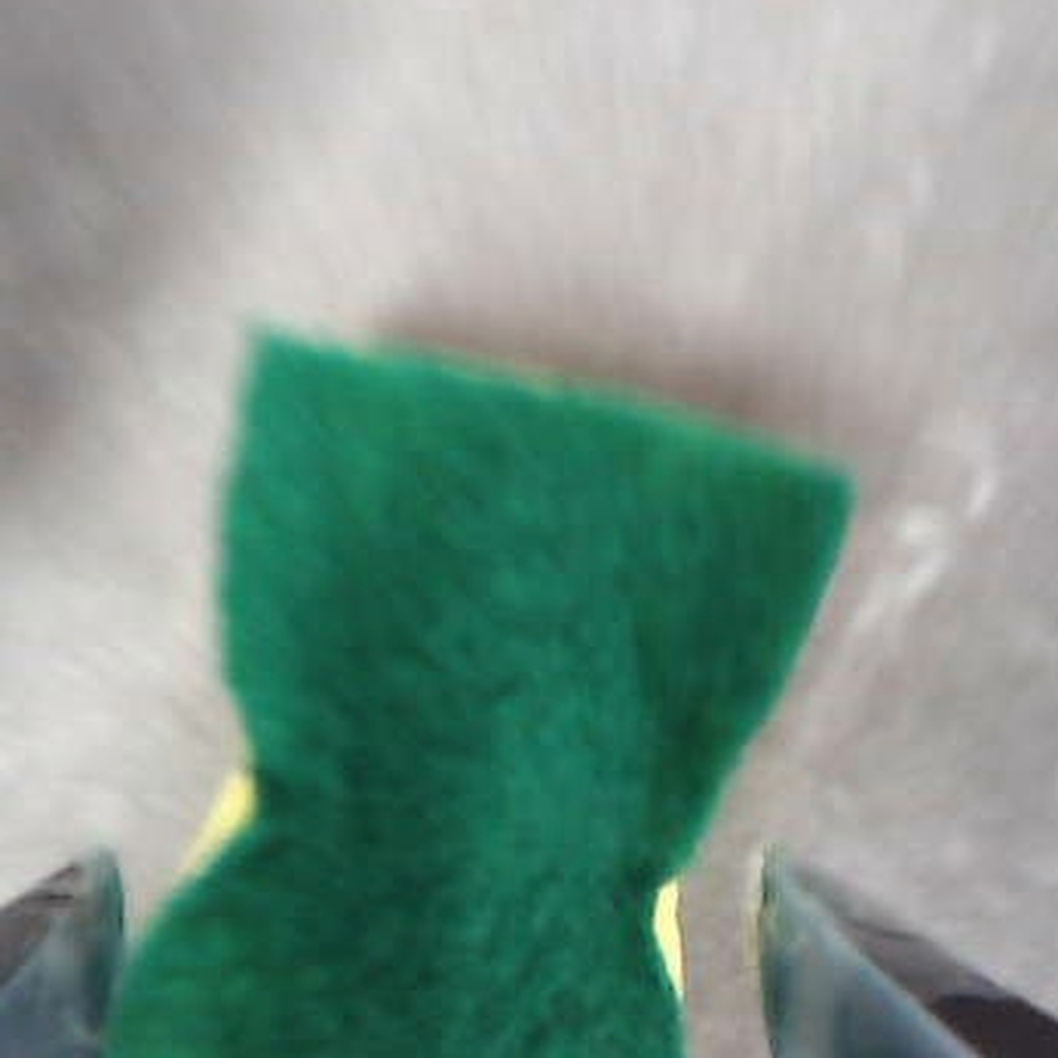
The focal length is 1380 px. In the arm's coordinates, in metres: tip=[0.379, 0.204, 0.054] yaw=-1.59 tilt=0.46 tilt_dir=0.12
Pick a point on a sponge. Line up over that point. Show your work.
Sponge: at (522, 599)
Going straight down, the gripper lands at: (446, 875)
Gap right in the picture ≈ 0.008 m
Gap up in the picture ≈ 0.028 m
Picture right, in the arm's axes = (cos(yaw), sin(yaw)) = (cos(-1.59), sin(-1.59)) = (-0.019, -1.000)
Picture up, in the arm's axes = (-sin(yaw), cos(yaw)) = (1.000, -0.019)
Move = gap right · picture right + gap up · picture up = 0.008 · (-0.019, -1.000) + 0.028 · (1.000, -0.019) = (0.028, -0.009) m
Goal = tip + move = (0.379, 0.204) + (0.028, -0.009) = (0.407, 0.195) m
Distance to move = √(0.028² + (-0.009)²) = 0.029 m
Lined up before moving (within 0.02 m)? 0.029 ≥ 0.02, so no
